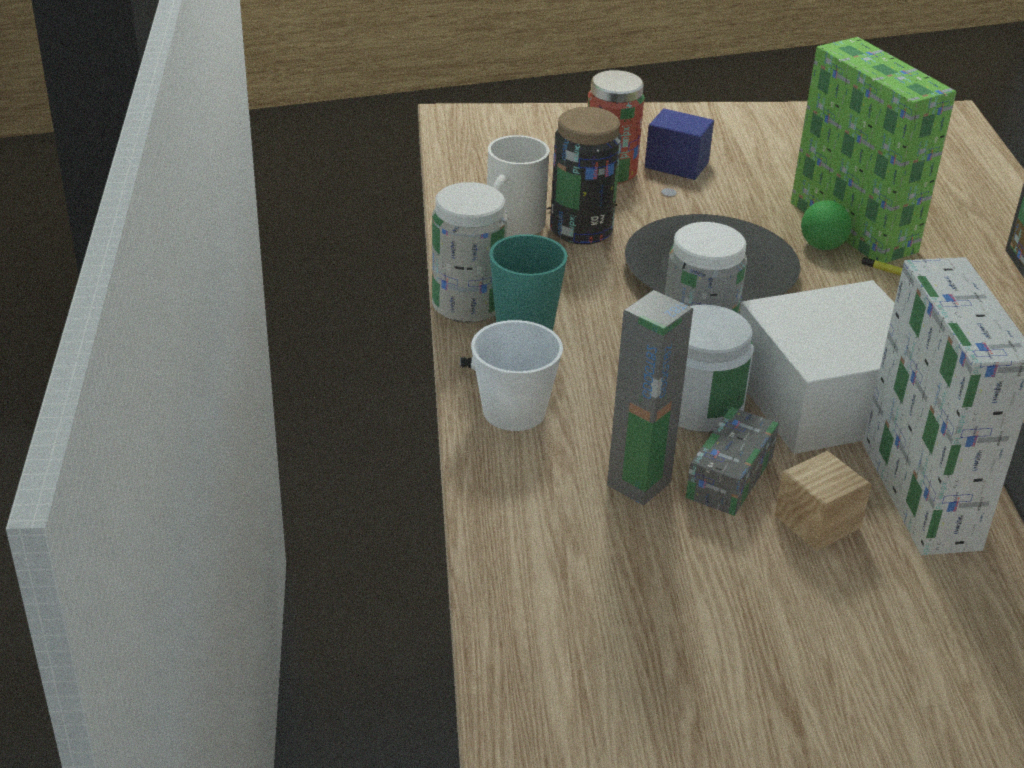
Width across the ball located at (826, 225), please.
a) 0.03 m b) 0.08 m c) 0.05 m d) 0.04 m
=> c
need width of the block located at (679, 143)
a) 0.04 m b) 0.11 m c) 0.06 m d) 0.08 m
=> d
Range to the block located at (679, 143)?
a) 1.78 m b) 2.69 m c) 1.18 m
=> a
